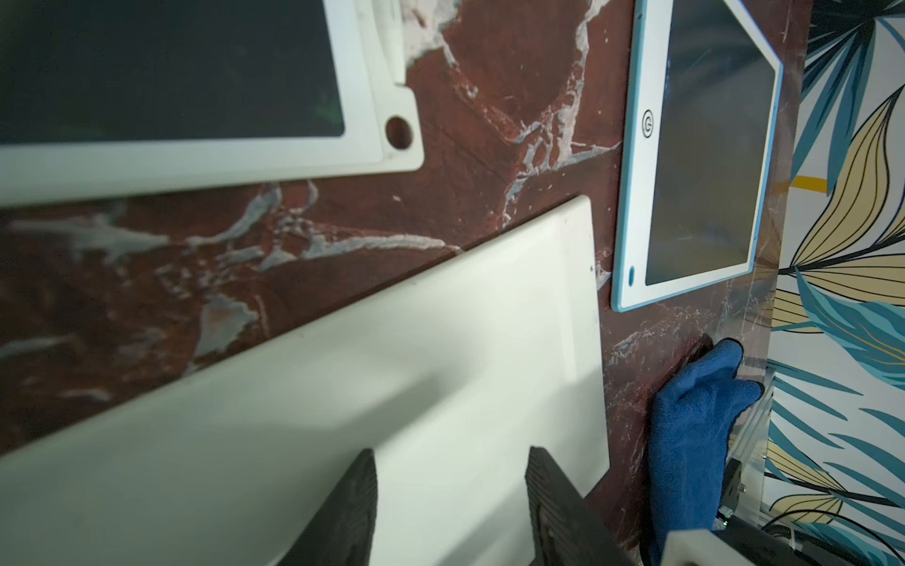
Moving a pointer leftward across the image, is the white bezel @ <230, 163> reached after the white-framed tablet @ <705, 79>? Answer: yes
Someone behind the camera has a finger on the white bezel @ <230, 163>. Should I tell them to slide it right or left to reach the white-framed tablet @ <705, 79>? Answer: right
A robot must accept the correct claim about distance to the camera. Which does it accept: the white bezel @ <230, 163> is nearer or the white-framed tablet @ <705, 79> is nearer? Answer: the white bezel is nearer
